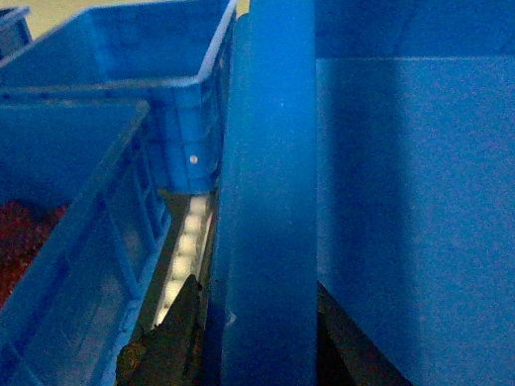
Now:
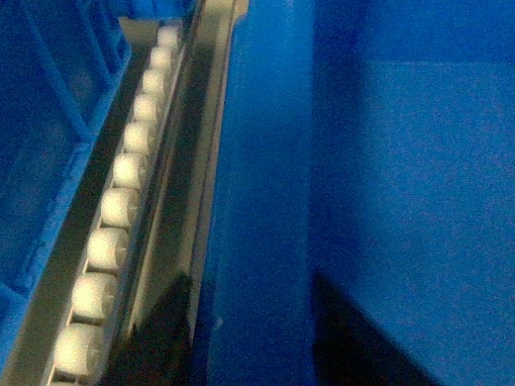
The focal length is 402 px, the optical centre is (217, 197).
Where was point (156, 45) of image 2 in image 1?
[190, 212]
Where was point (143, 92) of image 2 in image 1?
[179, 253]
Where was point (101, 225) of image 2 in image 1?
hidden
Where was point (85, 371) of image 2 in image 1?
out of view
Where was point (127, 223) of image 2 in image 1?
hidden
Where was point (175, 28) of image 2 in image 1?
[204, 198]
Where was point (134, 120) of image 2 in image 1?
[172, 276]
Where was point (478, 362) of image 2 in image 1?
out of view
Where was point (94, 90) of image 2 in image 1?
[143, 255]
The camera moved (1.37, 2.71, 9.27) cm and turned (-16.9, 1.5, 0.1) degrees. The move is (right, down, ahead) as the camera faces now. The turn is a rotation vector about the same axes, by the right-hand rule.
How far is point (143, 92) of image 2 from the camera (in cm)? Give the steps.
Match in image 1: (179, 253)
Lens distortion: small
Without the rotation = (179, 253) rotated by (16.9, -1.5, -0.1) degrees = (168, 134)
Shift in y = 134 - 92 = 42 px
Pixels from centre = 134 - 197 = -63 px
Depth = (focal length · move down - pixels from centre · move ahead) / shift = (402 · 2.71 - (-63) · 9.27) / 42 = (1089.42 - (-584.01)) / 42 = 1673.43 / 42 = 39.8 cm
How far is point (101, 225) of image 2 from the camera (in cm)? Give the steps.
Match in image 1: hidden, so can't triangulate
Depth by eye ≈ 31.4 cm
